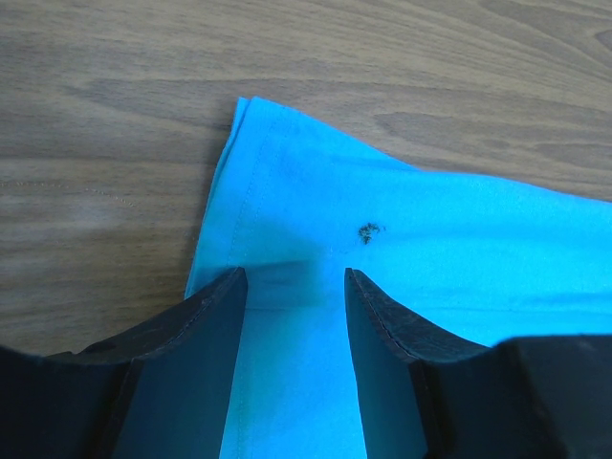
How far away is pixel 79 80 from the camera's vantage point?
0.126m

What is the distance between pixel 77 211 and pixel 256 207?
64 mm

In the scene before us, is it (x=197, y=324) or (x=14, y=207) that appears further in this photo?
(x=14, y=207)

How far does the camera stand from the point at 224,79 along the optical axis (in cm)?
14.5

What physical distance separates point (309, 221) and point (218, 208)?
0.039 m

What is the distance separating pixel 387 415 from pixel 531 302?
0.190m

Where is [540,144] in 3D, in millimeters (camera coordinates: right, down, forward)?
(139, -54, 222)

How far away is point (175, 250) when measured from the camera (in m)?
0.144

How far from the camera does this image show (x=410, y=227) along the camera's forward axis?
0.182 m

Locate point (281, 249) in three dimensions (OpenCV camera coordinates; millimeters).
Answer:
(-11, 6, 158)

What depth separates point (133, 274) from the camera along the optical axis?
0.138 meters

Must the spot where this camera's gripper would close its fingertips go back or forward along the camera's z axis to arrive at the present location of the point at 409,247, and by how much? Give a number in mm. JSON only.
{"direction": "forward", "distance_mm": 34}

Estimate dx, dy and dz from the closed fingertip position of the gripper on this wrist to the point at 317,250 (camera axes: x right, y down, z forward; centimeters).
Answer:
(1.0, -1.0, 1.6)

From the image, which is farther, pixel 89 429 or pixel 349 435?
pixel 349 435

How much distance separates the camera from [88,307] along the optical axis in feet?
0.437

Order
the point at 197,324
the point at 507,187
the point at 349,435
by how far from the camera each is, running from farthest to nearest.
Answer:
the point at 507,187, the point at 349,435, the point at 197,324

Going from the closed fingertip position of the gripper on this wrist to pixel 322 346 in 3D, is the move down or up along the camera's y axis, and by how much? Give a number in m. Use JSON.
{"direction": "down", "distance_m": 0.035}

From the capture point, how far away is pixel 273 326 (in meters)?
0.161

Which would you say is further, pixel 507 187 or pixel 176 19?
pixel 507 187

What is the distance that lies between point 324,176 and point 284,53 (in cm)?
5.3

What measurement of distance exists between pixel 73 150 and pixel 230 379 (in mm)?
94

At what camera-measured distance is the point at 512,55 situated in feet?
0.678

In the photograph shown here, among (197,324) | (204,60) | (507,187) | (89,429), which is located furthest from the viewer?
(507,187)

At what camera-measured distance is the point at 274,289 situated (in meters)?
0.159

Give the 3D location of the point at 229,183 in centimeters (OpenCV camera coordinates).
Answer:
(-3.1, -2.0, 14.7)

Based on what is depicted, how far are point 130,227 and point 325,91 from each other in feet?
0.321

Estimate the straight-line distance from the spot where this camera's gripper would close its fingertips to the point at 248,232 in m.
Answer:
0.026
